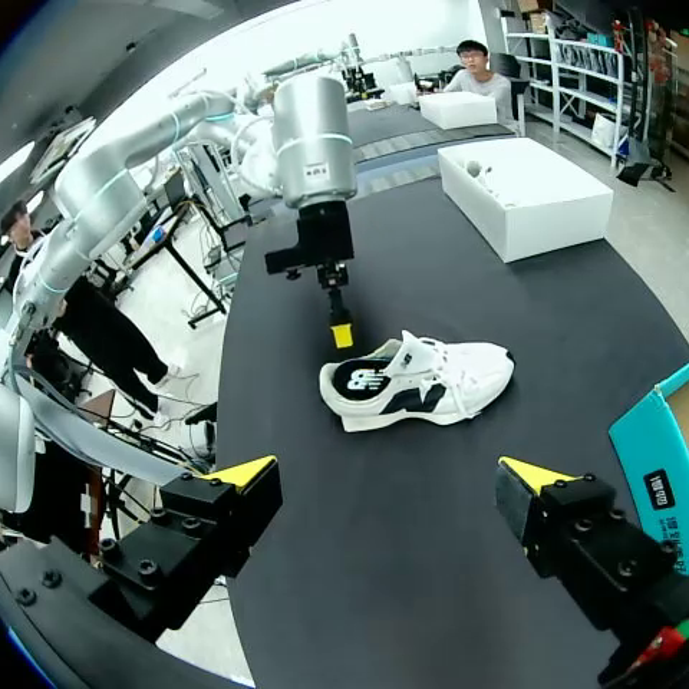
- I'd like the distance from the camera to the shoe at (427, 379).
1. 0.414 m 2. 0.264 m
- 1
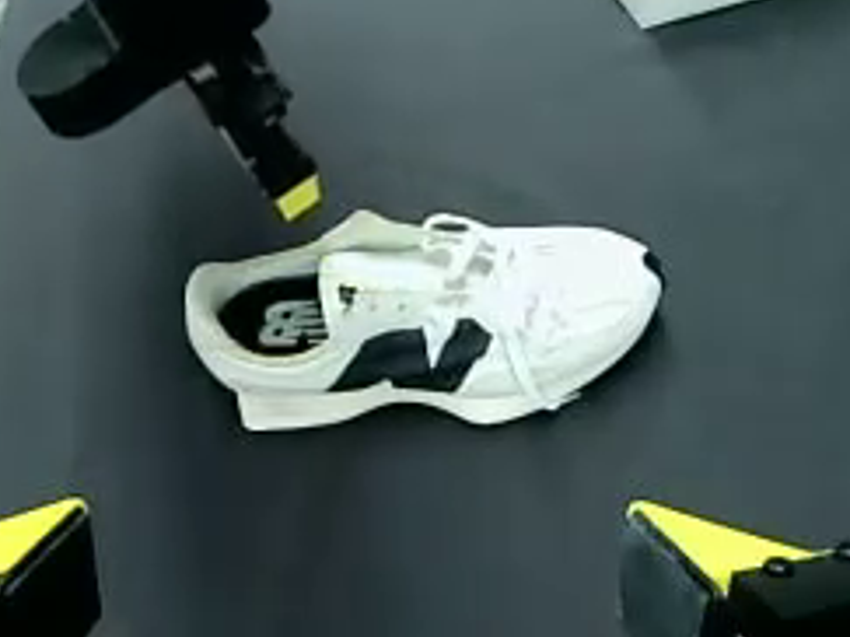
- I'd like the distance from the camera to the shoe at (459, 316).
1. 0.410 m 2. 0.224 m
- 1
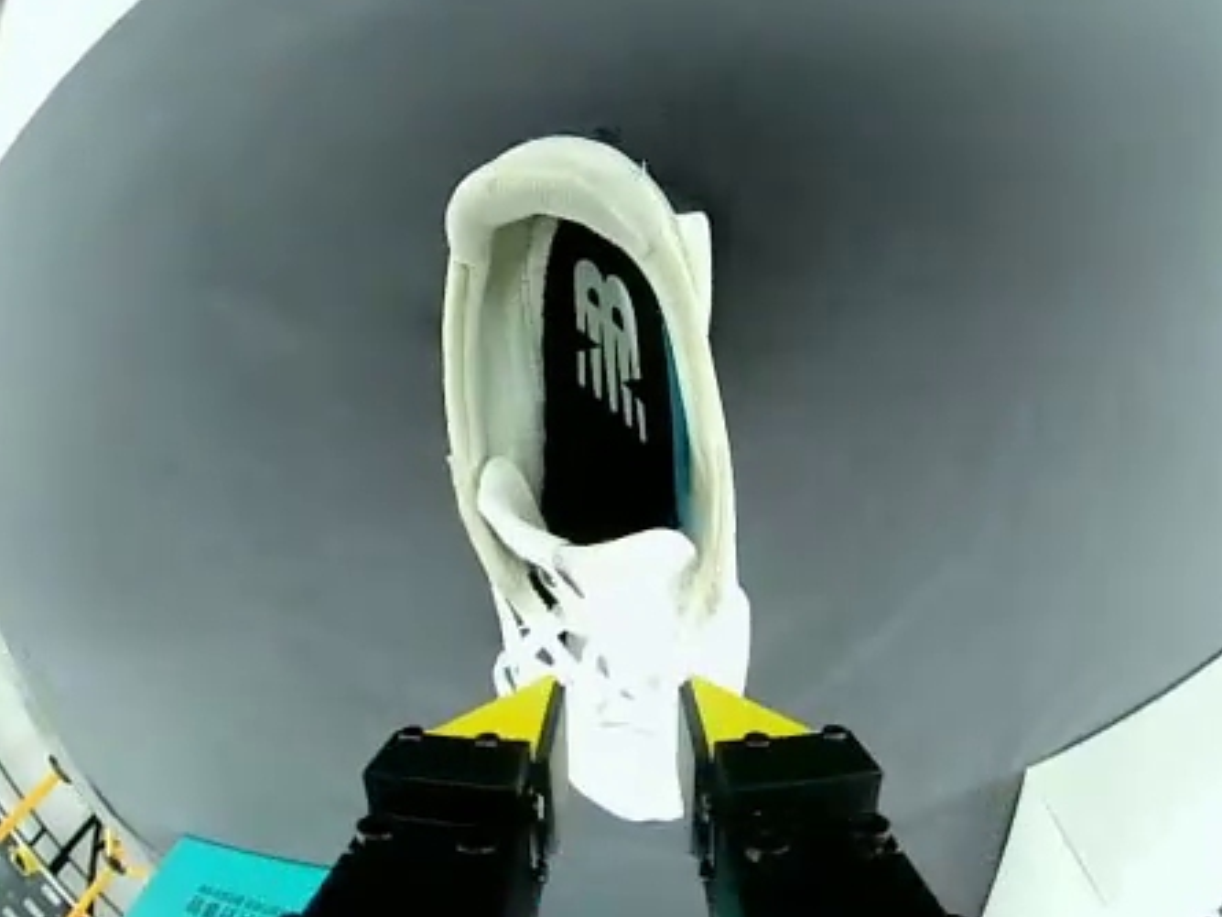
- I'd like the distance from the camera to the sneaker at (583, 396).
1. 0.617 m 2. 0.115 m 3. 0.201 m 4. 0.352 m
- 3
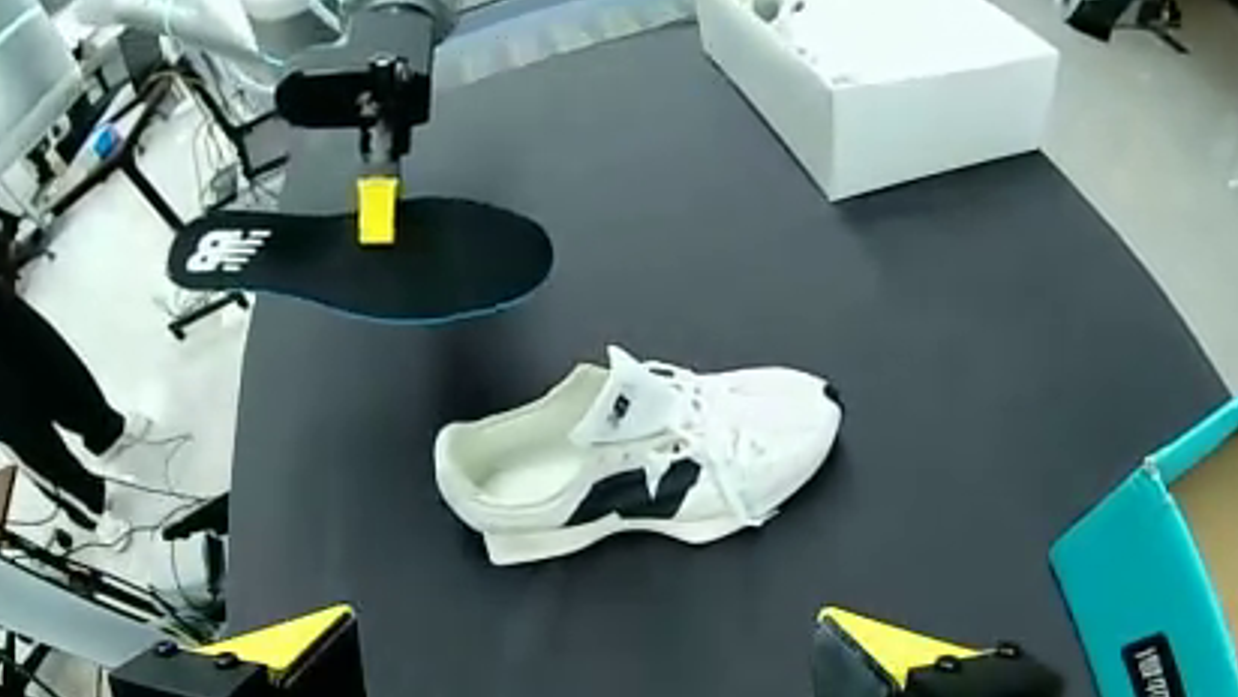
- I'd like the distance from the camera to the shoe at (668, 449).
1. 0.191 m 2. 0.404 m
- 2
